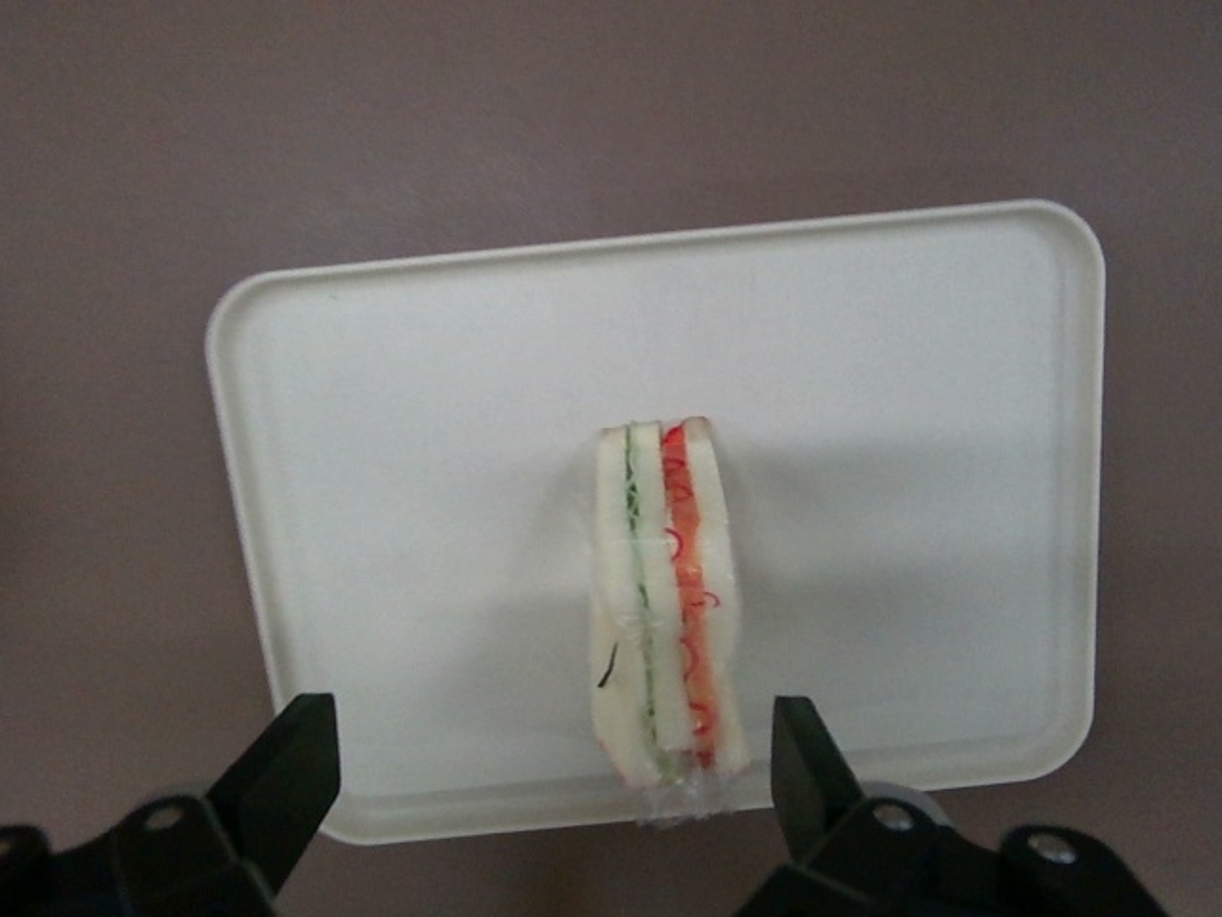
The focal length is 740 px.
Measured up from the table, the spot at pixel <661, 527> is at 1.3 in.
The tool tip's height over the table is 6.8 in.
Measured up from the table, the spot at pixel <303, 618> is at 0.0 in.
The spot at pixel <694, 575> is 1.6 in above the table.
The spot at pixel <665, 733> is 1.9 in above the table.
